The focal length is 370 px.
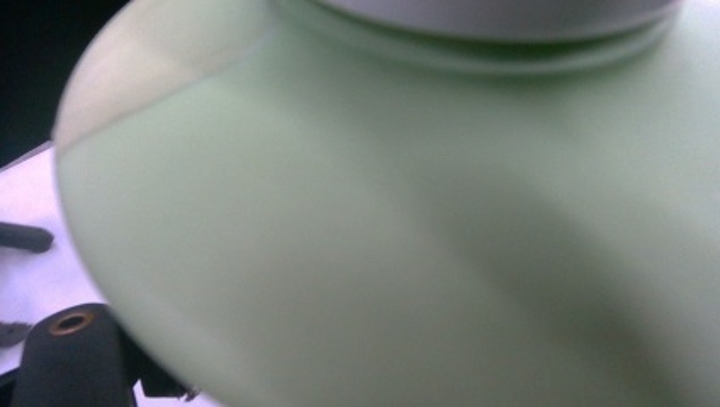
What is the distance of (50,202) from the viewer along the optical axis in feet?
1.181

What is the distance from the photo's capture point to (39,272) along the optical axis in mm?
317

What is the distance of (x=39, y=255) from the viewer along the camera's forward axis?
1.075ft

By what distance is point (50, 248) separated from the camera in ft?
1.088

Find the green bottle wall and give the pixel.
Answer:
(408,221)
